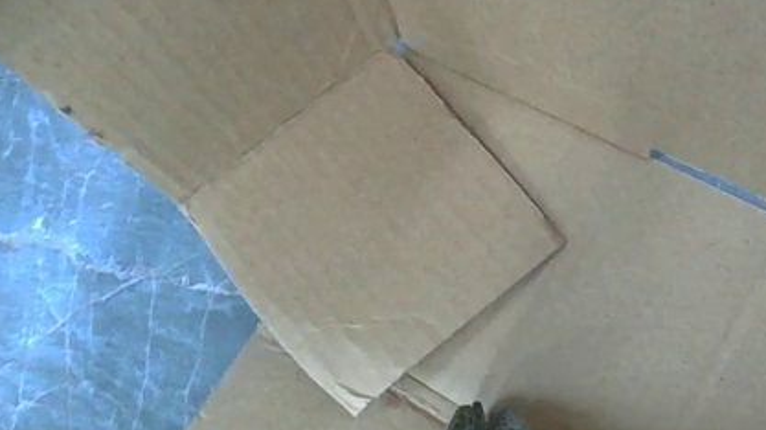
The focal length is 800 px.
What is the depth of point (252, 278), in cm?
15.8
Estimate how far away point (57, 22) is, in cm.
11.3
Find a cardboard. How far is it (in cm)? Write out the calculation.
Pixel: (371, 226)
Opposite edges: (262, 315), (474, 140)
Size in pixels = √((474 - 262)² + (315 - 140)²) = 275 px
Physical size ≈ 5.5 cm
Distance from the camera = focal length × physical size / size in pixels = 800 × 5.5 / 275 = 16.0 cm
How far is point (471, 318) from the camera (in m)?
0.157
